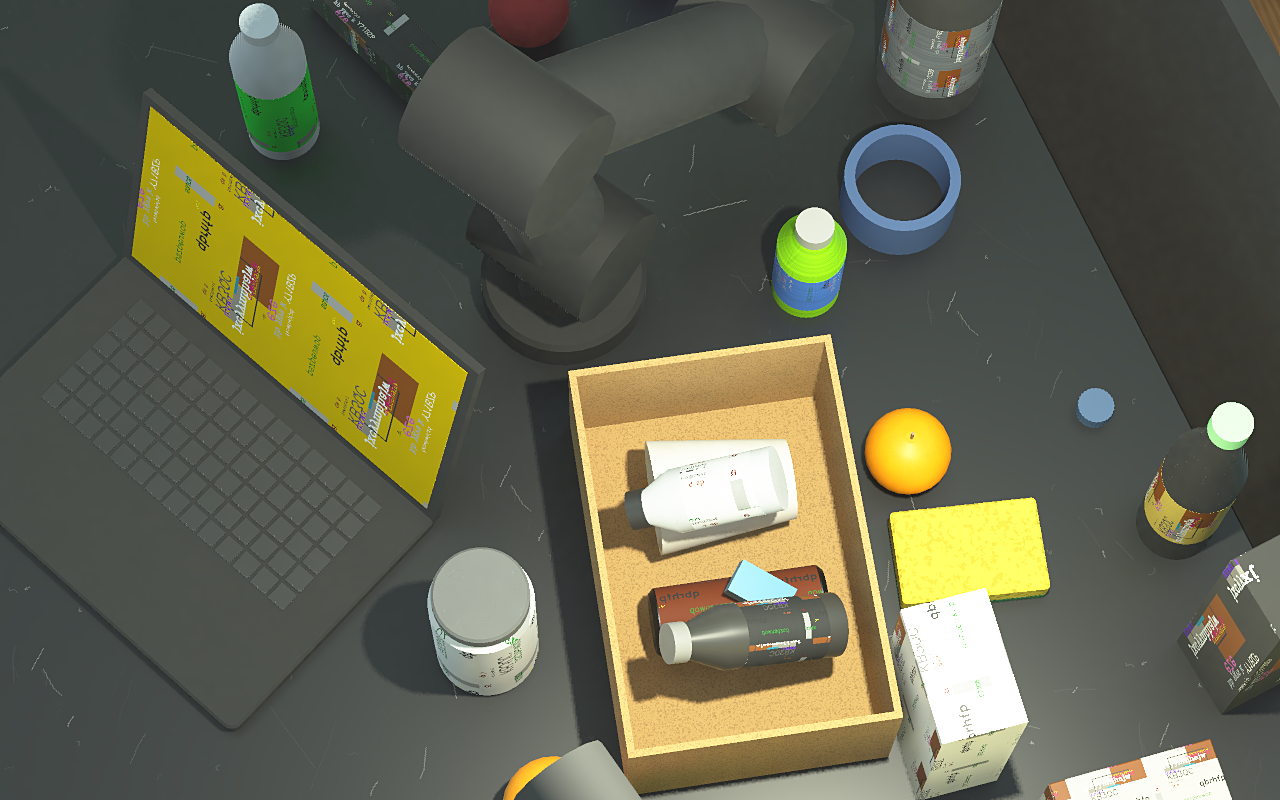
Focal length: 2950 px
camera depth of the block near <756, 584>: 7.2 ft
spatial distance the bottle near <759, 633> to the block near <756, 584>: 0.2 ft
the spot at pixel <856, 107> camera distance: 7.9 ft
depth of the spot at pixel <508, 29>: 7.9 ft
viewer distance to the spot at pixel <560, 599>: 7.5 ft
